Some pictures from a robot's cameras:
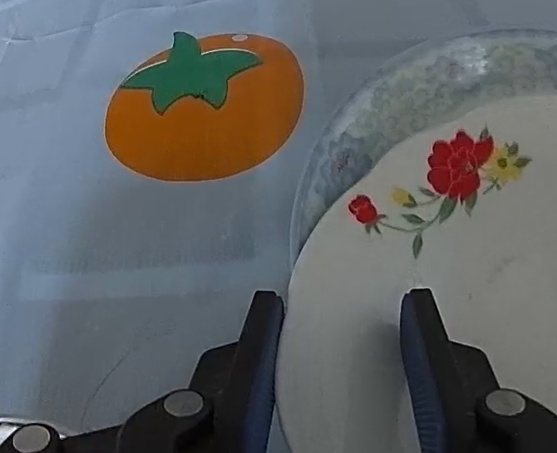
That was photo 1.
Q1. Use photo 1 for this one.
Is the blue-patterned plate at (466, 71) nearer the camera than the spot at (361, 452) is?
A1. No

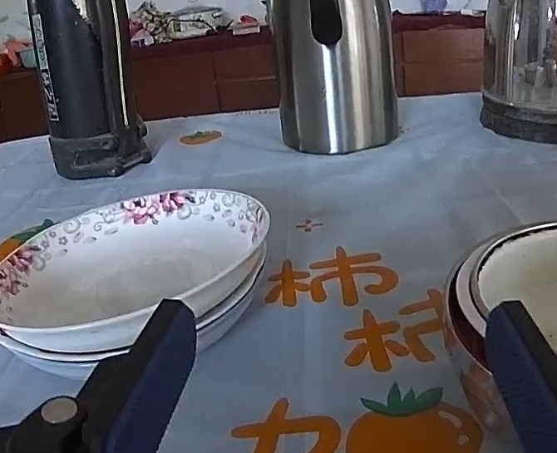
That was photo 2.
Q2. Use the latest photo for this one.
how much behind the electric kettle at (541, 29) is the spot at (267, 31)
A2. 1.665 m

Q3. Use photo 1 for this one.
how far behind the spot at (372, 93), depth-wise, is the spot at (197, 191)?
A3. 0.026 m

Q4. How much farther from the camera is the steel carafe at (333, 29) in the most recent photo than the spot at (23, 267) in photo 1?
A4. 0.247 m

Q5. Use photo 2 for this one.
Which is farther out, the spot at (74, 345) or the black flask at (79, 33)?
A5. The black flask at (79, 33)

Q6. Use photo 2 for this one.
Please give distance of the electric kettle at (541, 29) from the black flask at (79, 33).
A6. 0.480 m

